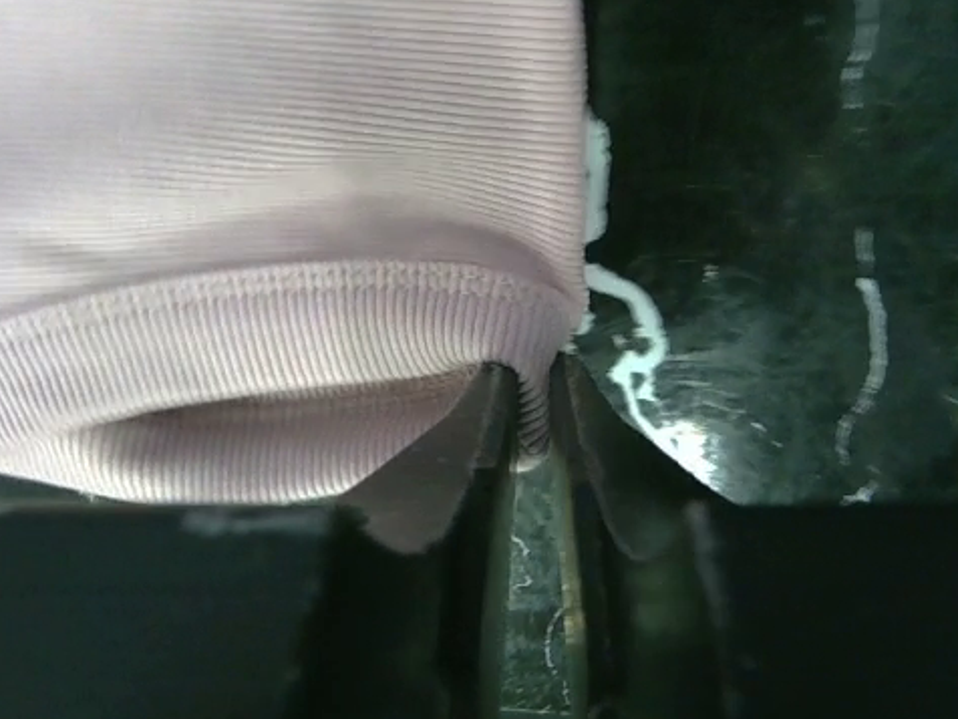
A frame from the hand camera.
Question: Does the ribbed pink cloth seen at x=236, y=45 appear on the left or right relative to the tool tip?
Answer: left

Question: What's the approach-axis offset to the ribbed pink cloth from the fingertips in cm? Number only.
Answer: 3.1

